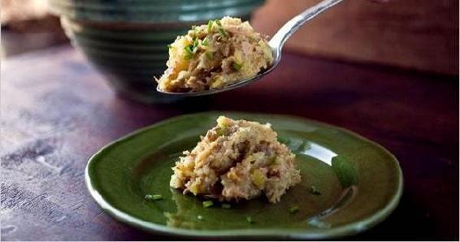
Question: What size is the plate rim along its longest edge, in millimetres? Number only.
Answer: 180

